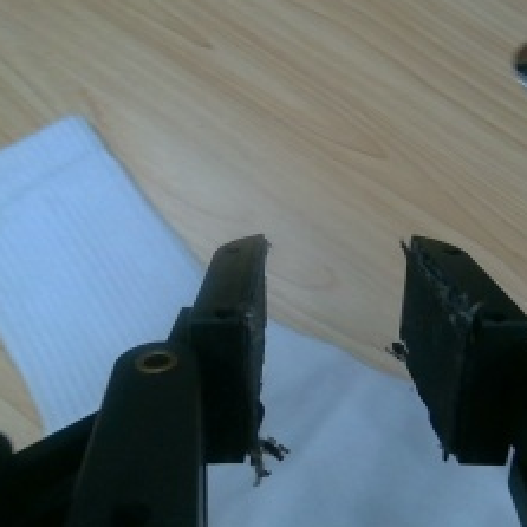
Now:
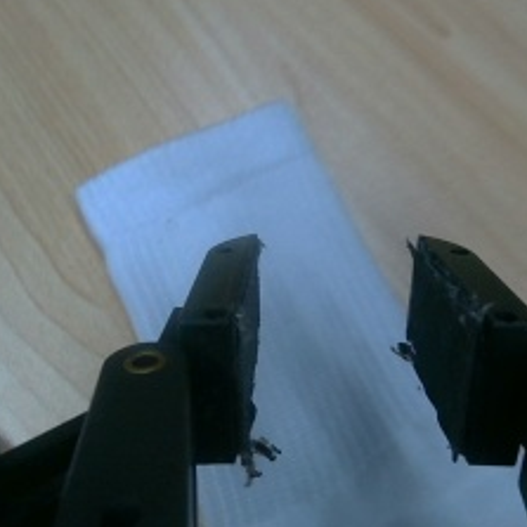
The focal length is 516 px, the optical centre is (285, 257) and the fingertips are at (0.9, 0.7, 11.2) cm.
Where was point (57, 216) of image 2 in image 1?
out of view
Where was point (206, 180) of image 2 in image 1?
[20, 180]
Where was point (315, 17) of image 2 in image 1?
[104, 50]
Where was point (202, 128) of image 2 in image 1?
[14, 141]
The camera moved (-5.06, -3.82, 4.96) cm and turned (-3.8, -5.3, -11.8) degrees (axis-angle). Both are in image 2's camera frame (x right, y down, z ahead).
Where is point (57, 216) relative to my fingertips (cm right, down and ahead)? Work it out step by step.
In image 1: out of view, so can't triangulate
Estimated depth ≈ 15.3 cm
Right of the camera = (x − centre x) × depth ÷ focal length = (57 − 285) × 15.3 ÷ 516 = -6.8 cm
Down from the camera = (y − centre y) × depth ÷ focal length = (216 − 257) × 15.3 ÷ 516 = -1.2 cm
Offset = (right, down, depth) − fingertips = (-6.8, -1.2, 15.3) − (0.9, 0.7, 11.2) = (-7.7, -1.9, 4.1) cm
Would the fingertips close on that exact spot? no
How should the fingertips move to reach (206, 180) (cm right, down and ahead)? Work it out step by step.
In image 1: (20, 180)
Lens distortion: small
With the camera's turn undone = (20, 180) rotated by (3.8, 5.3, 11.8) degrees = (98, 102)
Disparity in x = 98 − 206 = -108 px
Pixels from centre = 98 − 285 = -187 px
Depth = (focal length × move right − pixels from centre × move ahead) ÷ disparity = (516 × (-5.06) − (-187) × 4.96) ÷ (-108) = (-2610.96 − (-927.52)) ÷ (-108) = -1683.44 ÷ (-108) = 15.6 cm
Right of the camera = (x − centre x) × depth ÷ focal length = (206 − 285) × 15.6 ÷ 516 = -2.4 cm
Down from the camera = (y − centre y) × depth ÷ focal length = (180 − 257) × 15.6 ÷ 516 = -2.3 cm
Offset = (right, down, depth) − fingertips = (-2.4, -2.3, 15.6) − (0.9, 0.7, 11.2) = (-3.3, -3.0, 4.4) cm
Would the fingertips close on that exact spot? no
